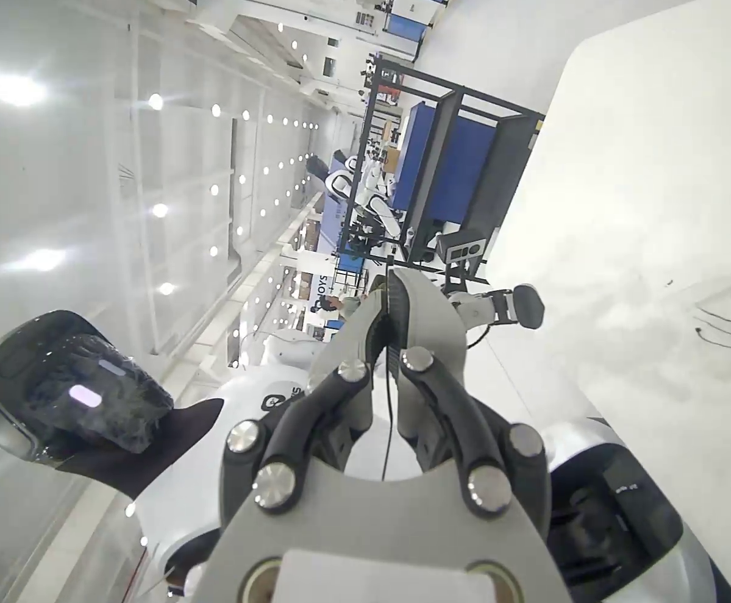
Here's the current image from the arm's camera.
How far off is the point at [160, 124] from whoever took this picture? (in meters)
3.28 m
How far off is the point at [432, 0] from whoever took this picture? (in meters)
3.66 m
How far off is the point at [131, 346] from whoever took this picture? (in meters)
3.62 m
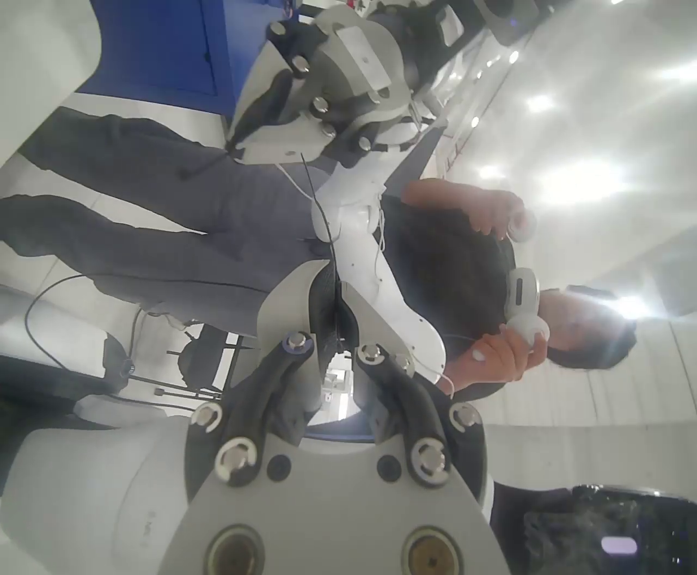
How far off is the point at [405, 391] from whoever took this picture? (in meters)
0.07 m
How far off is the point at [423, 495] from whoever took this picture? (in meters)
0.05 m
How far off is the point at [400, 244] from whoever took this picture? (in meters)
0.57 m
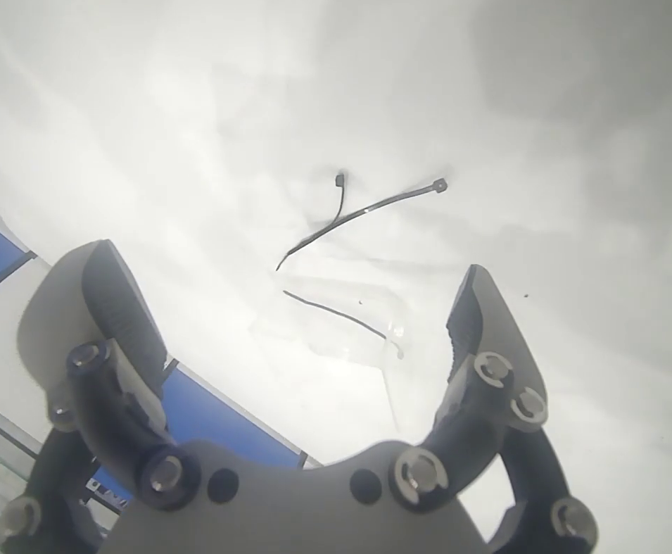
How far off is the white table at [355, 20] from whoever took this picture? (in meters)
0.10 m
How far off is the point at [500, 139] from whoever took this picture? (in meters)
0.12 m
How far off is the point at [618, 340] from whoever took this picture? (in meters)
0.17 m
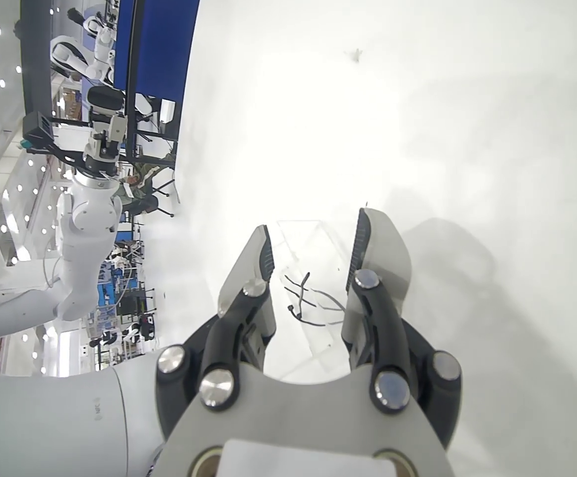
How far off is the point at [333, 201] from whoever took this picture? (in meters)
0.18 m
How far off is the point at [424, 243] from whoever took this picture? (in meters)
0.12 m
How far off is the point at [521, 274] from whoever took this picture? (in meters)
0.09 m
